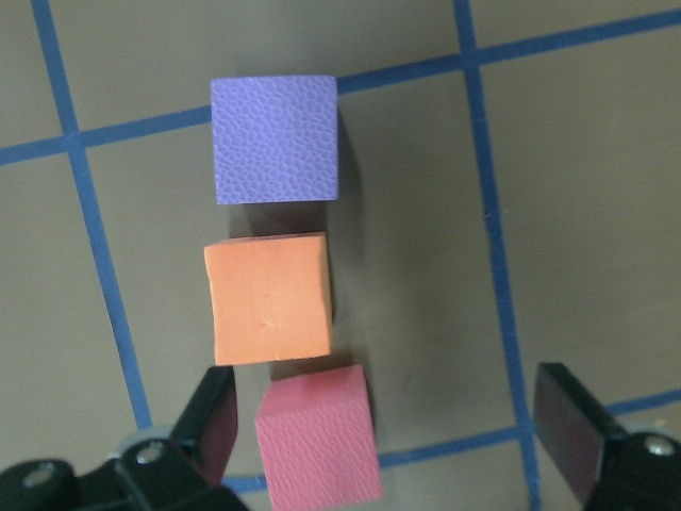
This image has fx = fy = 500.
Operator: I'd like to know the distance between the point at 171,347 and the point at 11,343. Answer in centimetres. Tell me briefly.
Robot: Approximately 10 cm.
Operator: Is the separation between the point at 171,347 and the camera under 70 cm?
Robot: yep
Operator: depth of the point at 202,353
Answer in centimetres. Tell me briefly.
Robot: Its depth is about 31 cm.
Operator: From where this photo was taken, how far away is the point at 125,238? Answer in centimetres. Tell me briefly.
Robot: 30 cm.
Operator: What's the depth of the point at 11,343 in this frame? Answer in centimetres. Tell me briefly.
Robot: It's roughly 31 cm from the lens.
